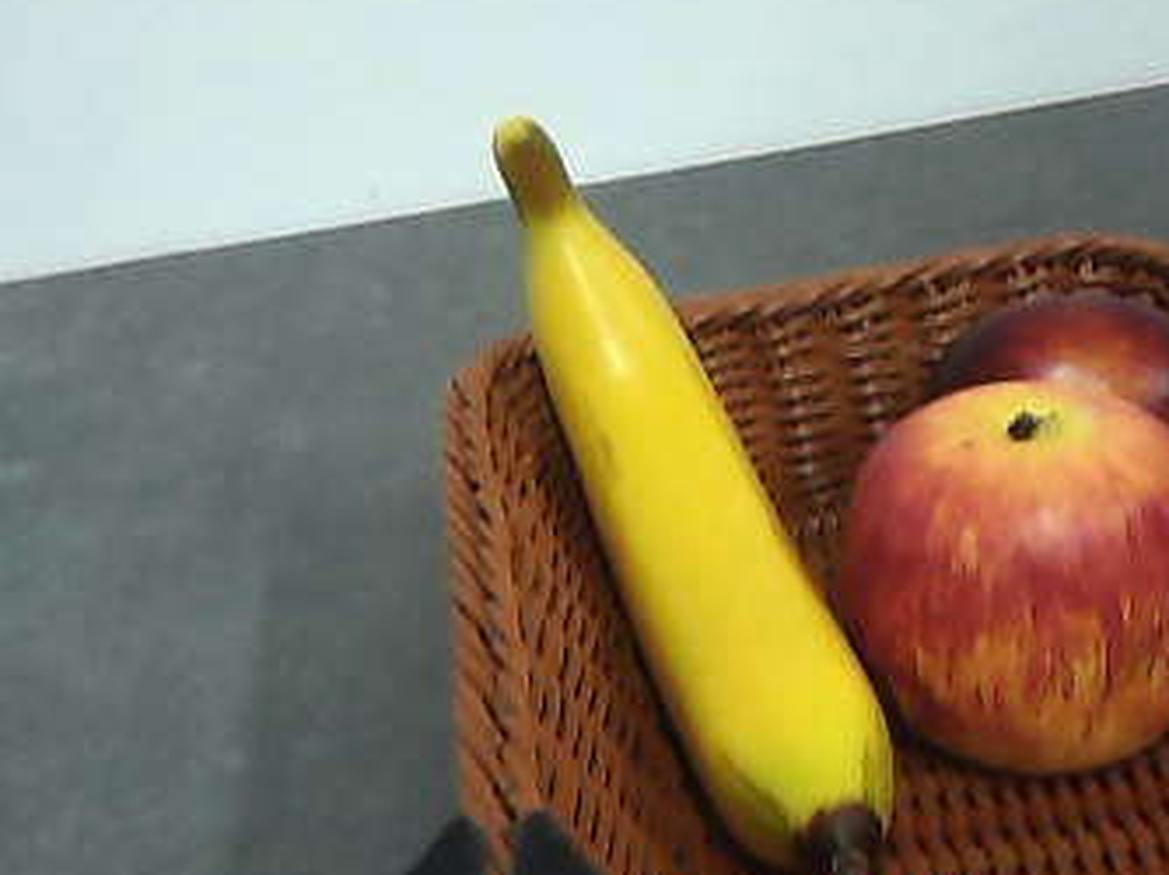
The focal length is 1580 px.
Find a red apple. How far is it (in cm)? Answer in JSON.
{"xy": [1034, 568], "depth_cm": 28.6}
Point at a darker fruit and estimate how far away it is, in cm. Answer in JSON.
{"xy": [1090, 351], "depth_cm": 34.0}
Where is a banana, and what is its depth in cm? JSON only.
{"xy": [701, 516], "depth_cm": 33.5}
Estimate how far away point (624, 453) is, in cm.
35.8
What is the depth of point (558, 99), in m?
0.71
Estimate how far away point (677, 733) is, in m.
0.34
